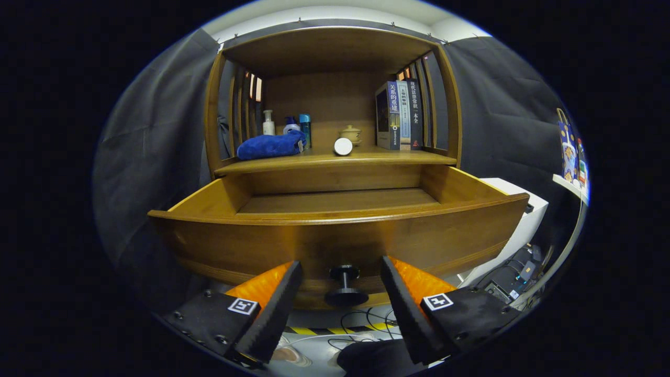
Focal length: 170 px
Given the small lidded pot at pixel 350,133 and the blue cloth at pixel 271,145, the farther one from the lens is the small lidded pot.
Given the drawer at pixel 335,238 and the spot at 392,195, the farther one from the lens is the spot at 392,195.
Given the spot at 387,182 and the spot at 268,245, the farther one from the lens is the spot at 387,182.
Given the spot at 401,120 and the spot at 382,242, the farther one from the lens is the spot at 401,120.
